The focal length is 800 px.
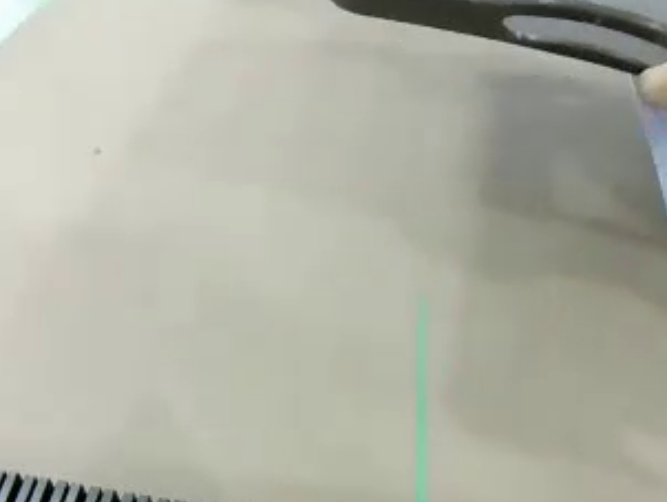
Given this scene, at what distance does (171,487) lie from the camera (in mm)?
347

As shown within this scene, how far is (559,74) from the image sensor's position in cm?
68.9

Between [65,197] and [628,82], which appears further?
[628,82]

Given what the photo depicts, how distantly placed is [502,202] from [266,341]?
0.667ft

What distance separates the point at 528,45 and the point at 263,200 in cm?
23.2

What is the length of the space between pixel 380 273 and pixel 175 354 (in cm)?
13.2

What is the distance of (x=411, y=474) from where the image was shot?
14.06 inches

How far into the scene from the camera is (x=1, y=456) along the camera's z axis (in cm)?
35.6

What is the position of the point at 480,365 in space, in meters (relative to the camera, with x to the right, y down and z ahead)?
(0.078, 0.061, 0.412)

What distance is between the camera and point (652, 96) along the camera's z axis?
0.32 meters

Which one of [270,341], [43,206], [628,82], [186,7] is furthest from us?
[186,7]

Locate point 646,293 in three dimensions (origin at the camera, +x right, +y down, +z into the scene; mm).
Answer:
(194, 22, 467)

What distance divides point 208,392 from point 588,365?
0.674 feet

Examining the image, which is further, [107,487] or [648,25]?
[107,487]

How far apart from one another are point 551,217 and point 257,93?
256 millimetres

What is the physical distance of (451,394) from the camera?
1.297 ft

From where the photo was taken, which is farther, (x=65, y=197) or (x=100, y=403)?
(x=65, y=197)

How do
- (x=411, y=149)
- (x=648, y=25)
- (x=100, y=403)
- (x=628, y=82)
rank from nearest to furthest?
1. (x=648, y=25)
2. (x=100, y=403)
3. (x=411, y=149)
4. (x=628, y=82)

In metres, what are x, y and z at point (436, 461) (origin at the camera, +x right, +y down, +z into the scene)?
(0.048, 0.099, 0.364)

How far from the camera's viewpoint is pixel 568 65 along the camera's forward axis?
70.4 cm

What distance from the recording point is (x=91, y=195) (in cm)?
52.0

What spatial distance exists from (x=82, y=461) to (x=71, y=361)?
68 mm

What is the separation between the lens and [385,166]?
55.4cm
